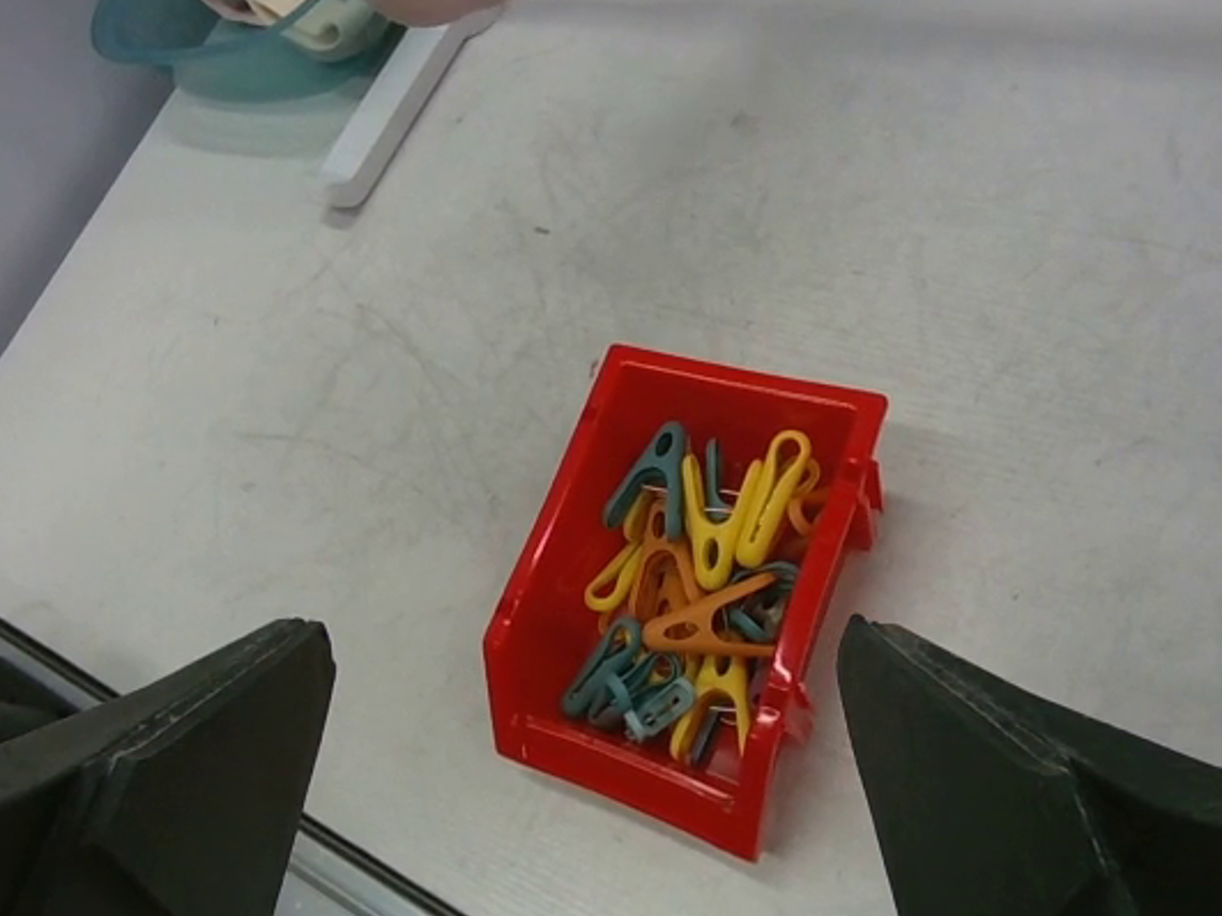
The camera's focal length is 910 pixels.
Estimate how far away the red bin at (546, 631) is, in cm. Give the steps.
Actual size: about 18.2 cm
Edges: (602, 792), (774, 375)
Size in the image = sqrt((774 - 602)^2 + (792 - 375)^2) = 451 px
Distance = focal length * actual size / size in the image = 910 * 18.2 / 451 = 36.7 cm
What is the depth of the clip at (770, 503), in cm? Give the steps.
Actual size: about 5.9 cm
Edges: (747, 565), (798, 432)
Size in the image = sqrt((798 - 747)^2 + (565 - 432)^2) = 142 px
Distance = focal length * actual size / size in the image = 910 * 5.9 / 142 = 37.8 cm
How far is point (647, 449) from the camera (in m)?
0.40
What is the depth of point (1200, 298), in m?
0.39
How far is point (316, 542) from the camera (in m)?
0.51
